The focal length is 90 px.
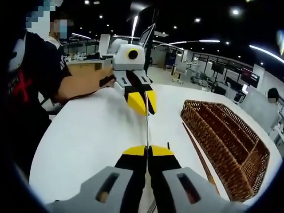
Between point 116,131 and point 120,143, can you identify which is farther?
point 116,131

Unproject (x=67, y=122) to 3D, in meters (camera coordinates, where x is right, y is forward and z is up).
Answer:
(-0.201, 0.170, -0.051)

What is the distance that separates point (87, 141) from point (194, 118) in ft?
0.843

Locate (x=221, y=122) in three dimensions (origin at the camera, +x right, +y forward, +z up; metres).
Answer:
(0.212, 0.202, -0.056)

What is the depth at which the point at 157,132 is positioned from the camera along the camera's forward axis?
0.697 ft

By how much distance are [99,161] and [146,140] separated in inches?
4.15

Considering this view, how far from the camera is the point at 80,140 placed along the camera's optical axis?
0.146 metres

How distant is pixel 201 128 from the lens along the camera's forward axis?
0.613ft

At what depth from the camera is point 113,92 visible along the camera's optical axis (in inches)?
14.17

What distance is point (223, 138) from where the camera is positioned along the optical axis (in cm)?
18.3

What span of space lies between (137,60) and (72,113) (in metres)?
0.229

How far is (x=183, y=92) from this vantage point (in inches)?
19.78

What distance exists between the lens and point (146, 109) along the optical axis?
0.166 m

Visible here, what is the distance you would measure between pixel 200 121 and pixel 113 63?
0.248 meters

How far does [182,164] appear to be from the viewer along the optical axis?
0.143m

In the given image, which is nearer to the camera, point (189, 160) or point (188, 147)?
point (189, 160)

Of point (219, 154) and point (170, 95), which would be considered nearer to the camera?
point (219, 154)
